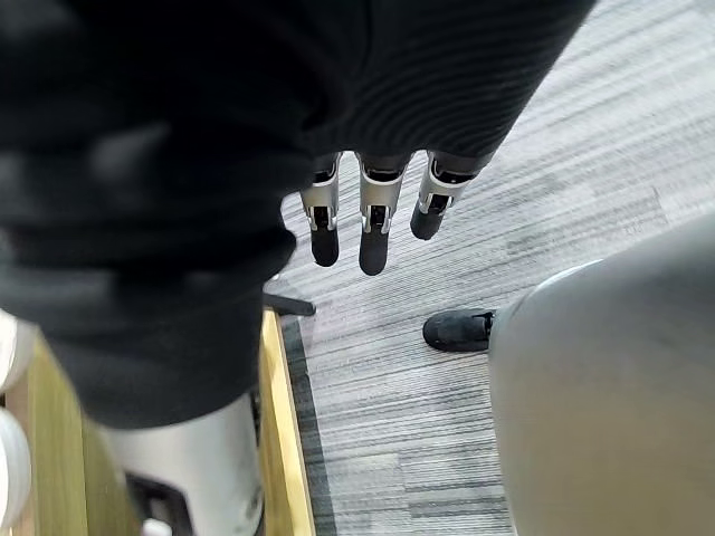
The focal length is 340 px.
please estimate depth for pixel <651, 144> ~0.464 metres
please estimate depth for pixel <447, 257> ~0.556 metres
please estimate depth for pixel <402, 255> ~0.588 metres
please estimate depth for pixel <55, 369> ~0.250 metres
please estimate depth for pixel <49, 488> ~0.228 metres
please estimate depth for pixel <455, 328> ~0.510 metres
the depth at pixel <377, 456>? ~0.562 metres
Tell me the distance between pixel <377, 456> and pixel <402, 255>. ~0.343 metres
